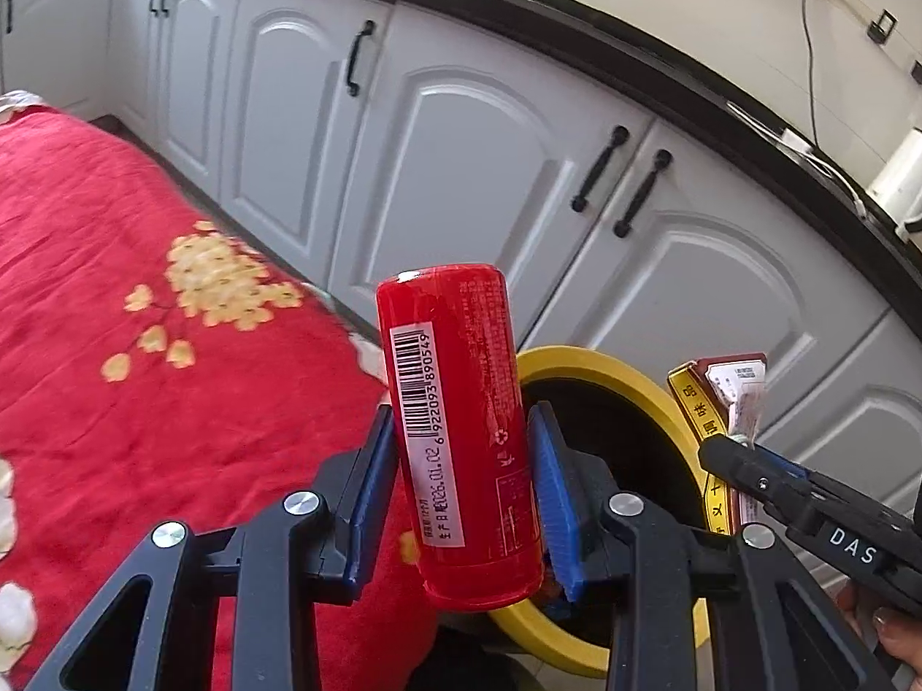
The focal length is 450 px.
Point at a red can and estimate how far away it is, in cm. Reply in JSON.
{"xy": [444, 322], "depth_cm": 10.3}
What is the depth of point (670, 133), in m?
0.447
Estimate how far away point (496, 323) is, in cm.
10.8
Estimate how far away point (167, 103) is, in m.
0.931
